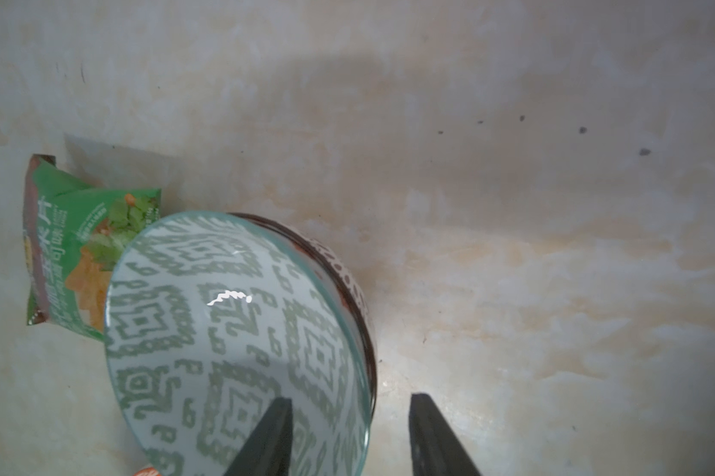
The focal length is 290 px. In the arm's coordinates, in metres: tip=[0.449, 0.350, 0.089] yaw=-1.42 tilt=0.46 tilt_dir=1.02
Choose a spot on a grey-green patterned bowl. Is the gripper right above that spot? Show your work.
Grey-green patterned bowl: at (224, 320)
Spot straight below the gripper: (392, 308)
Gap right in the image ≈ -0.067 m
Gap up in the image ≈ 0.005 m (measured parallel to the ground, though from here the point appears below the landing spot)
Image right, in the arm's axes = (cos(yaw), sin(yaw)) = (cos(-1.42), sin(-1.42)) = (0.150, -0.989)
Image up, in the arm's axes = (-sin(yaw), cos(yaw)) = (0.989, 0.150)
Move = gap right × image right + gap up × image up = -0.067 × (0.150, -0.989) + 0.005 × (0.989, 0.150) = (-0.005, 0.067) m
Target = tip + move = (0.449, 0.350) + (-0.005, 0.067) = (0.444, 0.417) m
Distance to move = √((-0.005)² + 0.067²) = 0.067 m
Lined up (within 0.02 m)? 0.067 ≥ 0.02, so no
